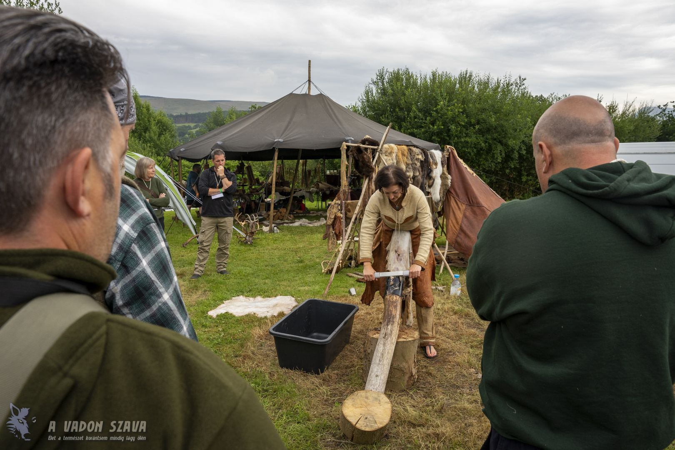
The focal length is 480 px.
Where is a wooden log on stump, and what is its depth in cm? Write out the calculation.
Location: (372, 400)
Opposite edges: (360, 442), (406, 232)
Size in pixels = √((406 − 360)² + (442 − 232)²) = 215 px
True size ≈ 124.8 cm
Distance from the camera = focal length × true size ÷ size in pixels = 480 × 124.8 ÷ 215 = 278.6 cm
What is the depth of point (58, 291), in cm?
104.4
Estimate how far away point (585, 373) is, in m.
1.50
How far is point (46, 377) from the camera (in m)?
1.01
